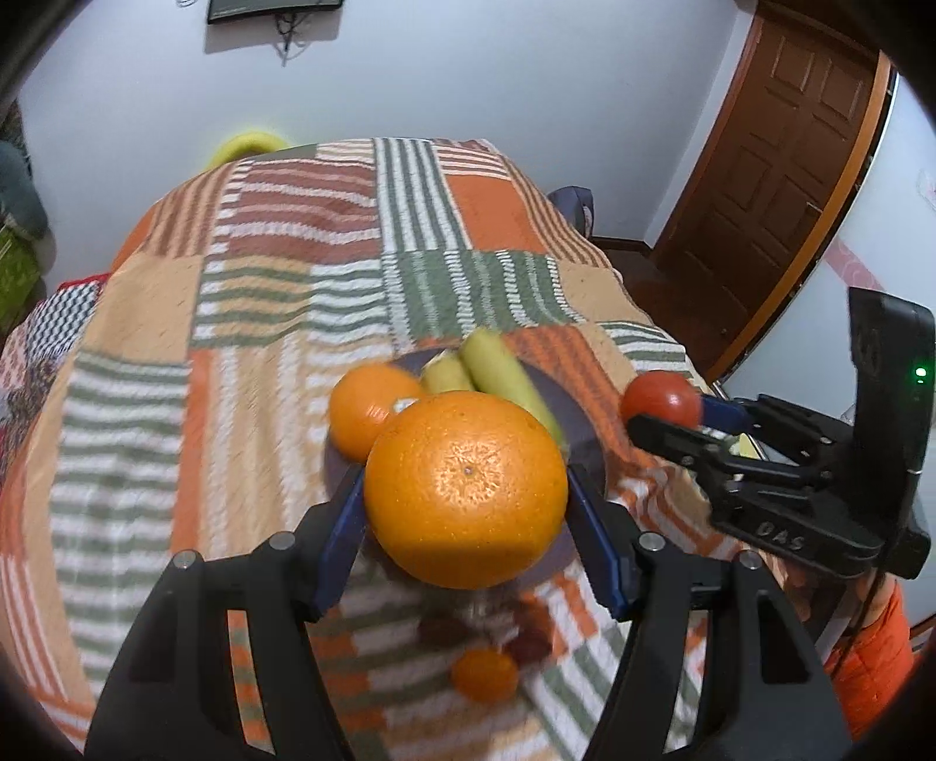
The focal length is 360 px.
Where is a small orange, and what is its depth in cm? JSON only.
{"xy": [365, 397], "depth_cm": 20.3}
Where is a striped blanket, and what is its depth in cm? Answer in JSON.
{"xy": [167, 397], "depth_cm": 21.9}
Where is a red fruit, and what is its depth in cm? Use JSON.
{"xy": [664, 394], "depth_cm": 15.9}
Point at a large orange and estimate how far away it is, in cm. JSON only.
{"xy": [466, 490], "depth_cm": 9.2}
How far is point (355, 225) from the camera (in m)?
0.382
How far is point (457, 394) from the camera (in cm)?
11.5
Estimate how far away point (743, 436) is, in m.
0.353
